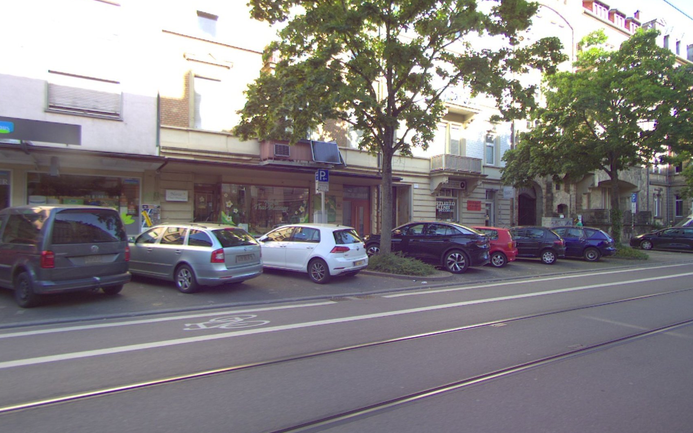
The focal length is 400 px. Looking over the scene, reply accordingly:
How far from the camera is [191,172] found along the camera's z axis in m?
16.1

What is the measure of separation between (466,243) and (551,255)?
5543 mm

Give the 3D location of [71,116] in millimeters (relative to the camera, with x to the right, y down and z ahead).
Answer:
(-9621, -3374, 13885)

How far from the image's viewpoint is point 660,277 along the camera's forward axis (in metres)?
11.6

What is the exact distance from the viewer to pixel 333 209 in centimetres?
1947

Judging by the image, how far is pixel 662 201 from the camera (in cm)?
3836

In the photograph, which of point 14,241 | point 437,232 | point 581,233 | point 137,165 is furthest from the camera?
point 581,233

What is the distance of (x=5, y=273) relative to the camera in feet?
24.7

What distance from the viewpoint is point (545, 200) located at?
28397 mm

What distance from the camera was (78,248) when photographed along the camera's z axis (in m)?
7.34

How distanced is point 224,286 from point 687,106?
2032cm

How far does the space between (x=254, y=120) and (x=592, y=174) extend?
27592 millimetres

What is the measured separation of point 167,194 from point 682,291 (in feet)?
52.3

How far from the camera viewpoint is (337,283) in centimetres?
1024

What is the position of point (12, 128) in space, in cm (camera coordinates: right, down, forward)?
(-970, -246, 1147)

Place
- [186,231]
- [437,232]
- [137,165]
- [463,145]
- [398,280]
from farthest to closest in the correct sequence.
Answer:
[463,145] → [137,165] → [437,232] → [398,280] → [186,231]

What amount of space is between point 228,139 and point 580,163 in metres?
17.0

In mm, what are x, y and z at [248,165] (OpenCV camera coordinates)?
(-3722, -1862, 15239)

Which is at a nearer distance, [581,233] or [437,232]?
[437,232]

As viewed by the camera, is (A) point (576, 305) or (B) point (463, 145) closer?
(A) point (576, 305)

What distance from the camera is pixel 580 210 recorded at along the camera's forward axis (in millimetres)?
30010

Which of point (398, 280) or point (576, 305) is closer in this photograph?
point (576, 305)

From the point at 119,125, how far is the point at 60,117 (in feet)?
5.90
